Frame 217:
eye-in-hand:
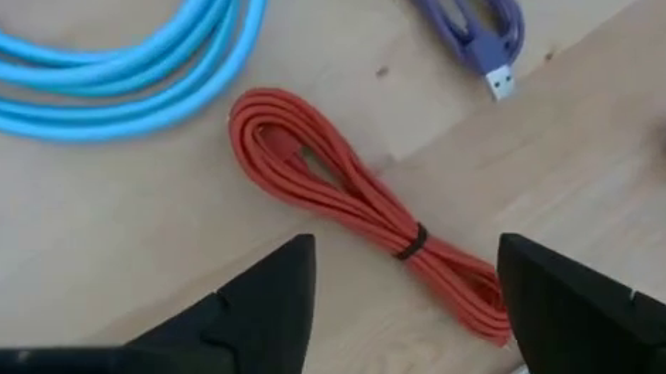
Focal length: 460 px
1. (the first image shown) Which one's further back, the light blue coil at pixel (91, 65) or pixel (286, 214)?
pixel (286, 214)
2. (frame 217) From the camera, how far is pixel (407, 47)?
around 7.8 inches
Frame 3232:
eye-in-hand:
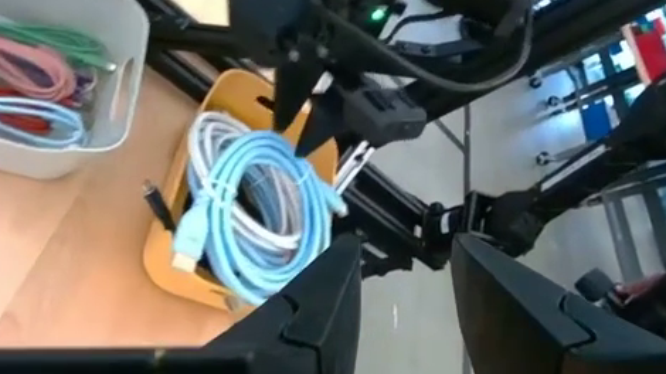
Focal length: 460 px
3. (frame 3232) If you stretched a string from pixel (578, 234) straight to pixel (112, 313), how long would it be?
around 158.4 inches
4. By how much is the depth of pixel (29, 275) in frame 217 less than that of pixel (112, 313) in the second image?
7.2 inches
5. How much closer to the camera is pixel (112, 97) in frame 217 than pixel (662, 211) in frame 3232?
128.7 inches
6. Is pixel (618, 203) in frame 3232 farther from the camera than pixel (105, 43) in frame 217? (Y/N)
Y
